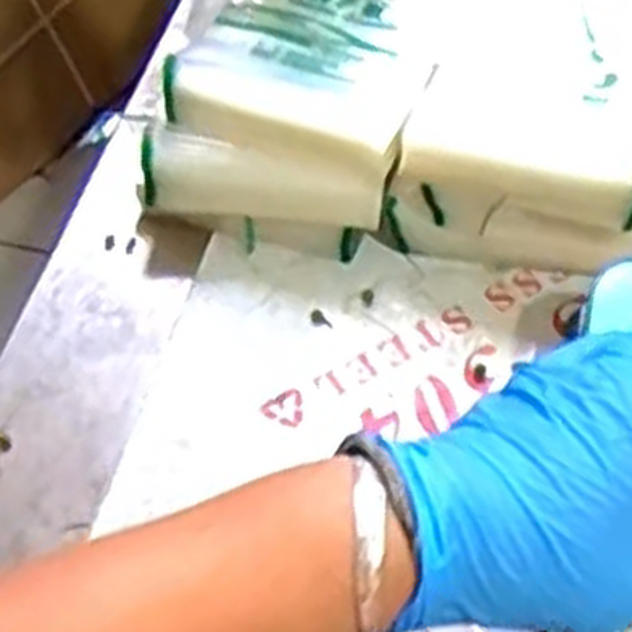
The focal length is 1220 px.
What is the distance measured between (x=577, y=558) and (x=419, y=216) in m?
0.250

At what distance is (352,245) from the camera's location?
570mm

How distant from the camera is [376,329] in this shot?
547mm

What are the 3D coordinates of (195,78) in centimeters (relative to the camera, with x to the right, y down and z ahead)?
(-5.5, -10.9, 56.6)

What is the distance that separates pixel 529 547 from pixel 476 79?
28.5cm

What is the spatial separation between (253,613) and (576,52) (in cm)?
34.5

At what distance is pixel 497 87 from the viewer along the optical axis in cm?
55.7

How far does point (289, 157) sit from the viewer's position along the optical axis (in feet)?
1.825

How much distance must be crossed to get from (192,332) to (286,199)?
0.076 metres

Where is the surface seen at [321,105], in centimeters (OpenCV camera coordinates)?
(0.3, -9.6, 56.1)

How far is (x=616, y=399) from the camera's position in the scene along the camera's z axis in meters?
0.364

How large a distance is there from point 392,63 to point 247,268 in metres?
0.119

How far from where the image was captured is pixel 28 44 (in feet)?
3.856

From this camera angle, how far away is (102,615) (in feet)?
1.033

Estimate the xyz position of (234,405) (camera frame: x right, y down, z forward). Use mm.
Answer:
(-35, 39, 526)

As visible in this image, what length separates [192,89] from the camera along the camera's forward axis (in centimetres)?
56.0

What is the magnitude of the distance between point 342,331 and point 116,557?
236 millimetres

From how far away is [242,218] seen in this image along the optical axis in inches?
22.55
